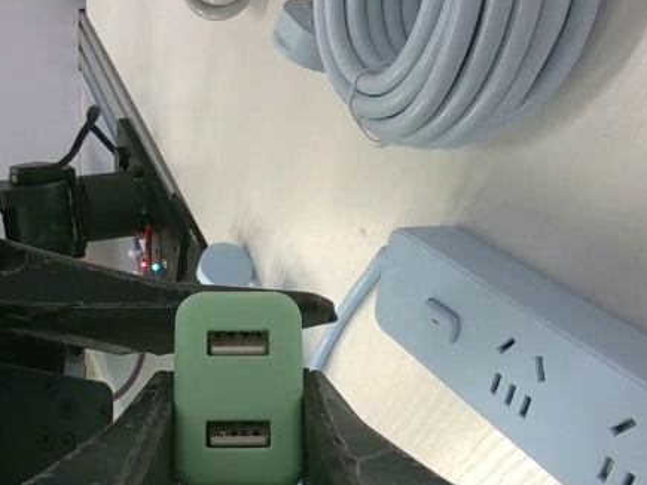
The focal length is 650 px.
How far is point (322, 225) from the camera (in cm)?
34.2
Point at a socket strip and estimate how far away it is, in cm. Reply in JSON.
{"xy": [632, 421], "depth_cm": 16.4}
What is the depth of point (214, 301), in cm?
13.2
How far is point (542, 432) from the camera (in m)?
0.191
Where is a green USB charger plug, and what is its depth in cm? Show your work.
Location: (238, 328)
Opposite edges: (174, 393), (301, 393)
Apparent span = 301 − 174 = 127 px
True span ≈ 2.5 cm
Distance from the camera = focal length × true span / apparent span = 650 × 2.5 / 127 = 12.8 cm
